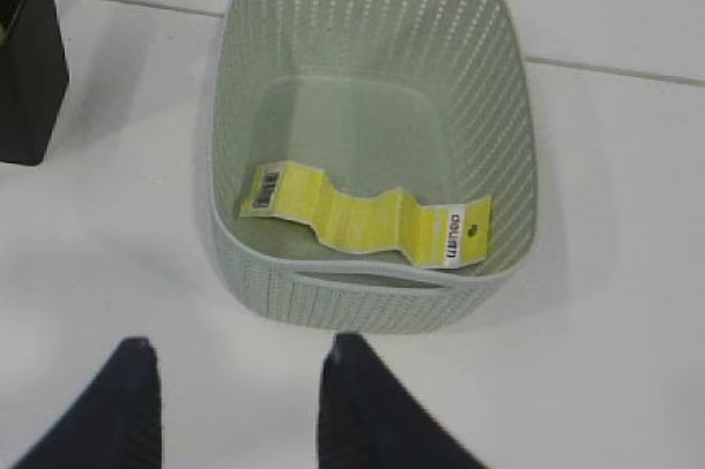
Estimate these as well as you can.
By how much, and which way, is the yellow waste paper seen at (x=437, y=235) off to the side of the gripper?
Options: 116 millimetres right | 116 millimetres left
116 millimetres right
How far is the basket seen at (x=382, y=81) from the end effector fingertips?
Options: 1218 millimetres | 847 millimetres | 589 millimetres | 410 millimetres
410 millimetres
What depth does the camera see the yellow waste paper at?
Options: 438 millimetres | 269 millimetres | 1159 millimetres | 712 millimetres
438 millimetres
